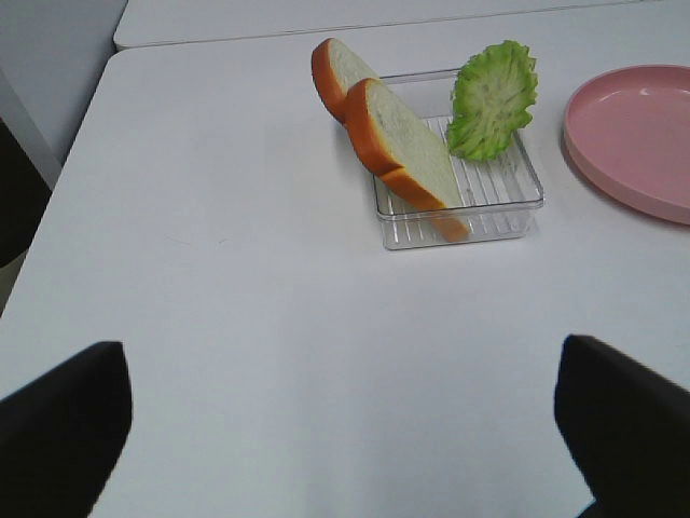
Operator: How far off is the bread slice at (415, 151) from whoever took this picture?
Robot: 44.0 cm
